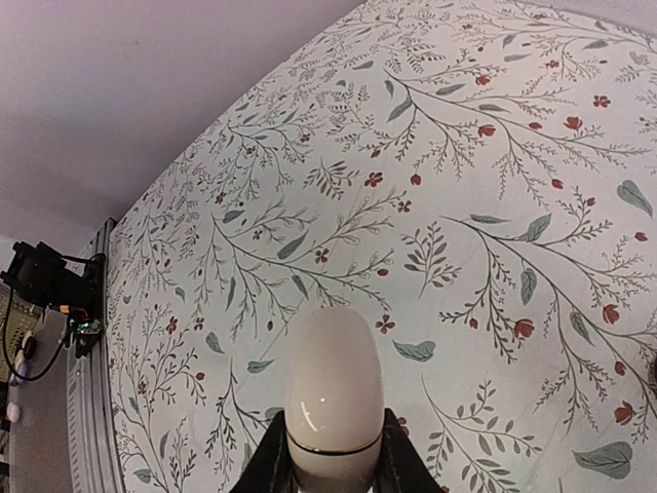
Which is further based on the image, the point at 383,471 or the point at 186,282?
the point at 186,282

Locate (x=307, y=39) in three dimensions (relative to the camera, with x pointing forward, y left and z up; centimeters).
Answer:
(61.6, 4.4, 40.8)

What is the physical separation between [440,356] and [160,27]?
2.101 ft

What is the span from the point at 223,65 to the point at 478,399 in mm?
650

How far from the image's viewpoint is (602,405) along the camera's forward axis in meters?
0.128

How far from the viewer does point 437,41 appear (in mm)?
363

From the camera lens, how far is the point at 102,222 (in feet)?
2.070

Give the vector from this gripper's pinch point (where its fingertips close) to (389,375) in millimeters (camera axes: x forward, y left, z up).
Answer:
(108, -35, -27)

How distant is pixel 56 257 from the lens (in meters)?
0.406

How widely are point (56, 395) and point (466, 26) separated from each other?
0.803 meters

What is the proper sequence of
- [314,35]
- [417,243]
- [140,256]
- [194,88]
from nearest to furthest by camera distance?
[417,243], [140,256], [194,88], [314,35]

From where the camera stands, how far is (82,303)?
43.9 centimetres

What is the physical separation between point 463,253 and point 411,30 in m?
0.356

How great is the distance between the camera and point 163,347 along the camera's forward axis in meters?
0.325

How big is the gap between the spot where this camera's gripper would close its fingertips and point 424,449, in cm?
10.8

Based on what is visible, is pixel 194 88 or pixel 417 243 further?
pixel 194 88

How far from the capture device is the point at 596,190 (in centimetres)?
18.4

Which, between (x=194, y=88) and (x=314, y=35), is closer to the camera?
(x=194, y=88)

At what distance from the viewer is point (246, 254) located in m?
0.330

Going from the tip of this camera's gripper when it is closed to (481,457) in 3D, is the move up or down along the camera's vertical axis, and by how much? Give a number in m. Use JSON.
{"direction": "down", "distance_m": 0.060}

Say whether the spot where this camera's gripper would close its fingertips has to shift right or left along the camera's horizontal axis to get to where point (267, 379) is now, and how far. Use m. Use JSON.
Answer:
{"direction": "left", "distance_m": 0.047}

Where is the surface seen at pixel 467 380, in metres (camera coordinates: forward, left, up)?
(0.176, -0.077, -0.076)

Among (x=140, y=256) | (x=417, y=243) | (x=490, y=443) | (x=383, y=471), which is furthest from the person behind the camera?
(x=140, y=256)

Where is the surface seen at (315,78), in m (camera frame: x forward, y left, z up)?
(0.458, 0.019, 0.234)

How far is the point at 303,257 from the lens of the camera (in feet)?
0.949

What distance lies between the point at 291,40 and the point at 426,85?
40.2cm

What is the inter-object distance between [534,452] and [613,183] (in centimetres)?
17.6
